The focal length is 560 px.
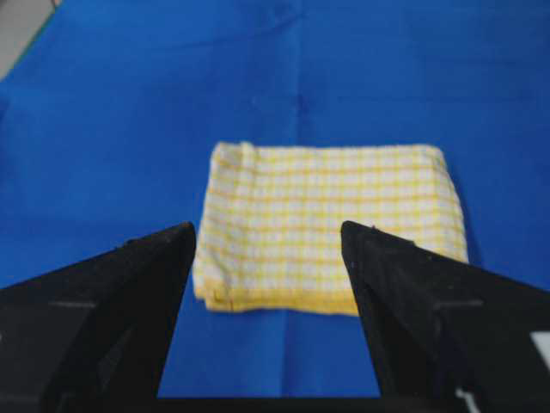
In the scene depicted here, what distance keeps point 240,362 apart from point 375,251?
0.228 metres

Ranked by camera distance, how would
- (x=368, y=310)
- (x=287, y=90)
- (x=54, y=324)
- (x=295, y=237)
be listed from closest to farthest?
1. (x=54, y=324)
2. (x=368, y=310)
3. (x=295, y=237)
4. (x=287, y=90)

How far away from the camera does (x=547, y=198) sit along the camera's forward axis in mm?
400

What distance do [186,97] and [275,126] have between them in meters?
0.090

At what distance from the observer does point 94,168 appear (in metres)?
0.447

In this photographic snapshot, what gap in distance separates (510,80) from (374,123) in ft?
0.441

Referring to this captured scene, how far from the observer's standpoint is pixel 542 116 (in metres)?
0.456

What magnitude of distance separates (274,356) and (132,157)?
0.691 ft

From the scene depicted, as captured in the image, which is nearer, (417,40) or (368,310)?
(368,310)

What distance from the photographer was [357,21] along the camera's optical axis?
56.6 centimetres

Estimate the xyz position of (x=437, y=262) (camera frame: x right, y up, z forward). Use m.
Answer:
(0.033, -0.009, 0.110)

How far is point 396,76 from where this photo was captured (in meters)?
0.504

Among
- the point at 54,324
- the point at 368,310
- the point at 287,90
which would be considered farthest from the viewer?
the point at 287,90

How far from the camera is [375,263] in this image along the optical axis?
12.3cm

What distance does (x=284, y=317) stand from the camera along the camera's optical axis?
0.351 meters

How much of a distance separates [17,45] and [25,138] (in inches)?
6.28

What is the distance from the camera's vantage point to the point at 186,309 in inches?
14.13

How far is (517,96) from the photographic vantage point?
1.556 feet

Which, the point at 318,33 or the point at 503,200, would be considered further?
the point at 318,33

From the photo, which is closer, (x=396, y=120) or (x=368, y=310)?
(x=368, y=310)

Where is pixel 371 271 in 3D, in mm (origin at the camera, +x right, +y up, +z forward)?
(23, -13, 128)

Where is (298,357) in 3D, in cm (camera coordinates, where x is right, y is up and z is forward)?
(1.6, -8.5, 33.3)

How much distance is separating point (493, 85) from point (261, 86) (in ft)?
0.667
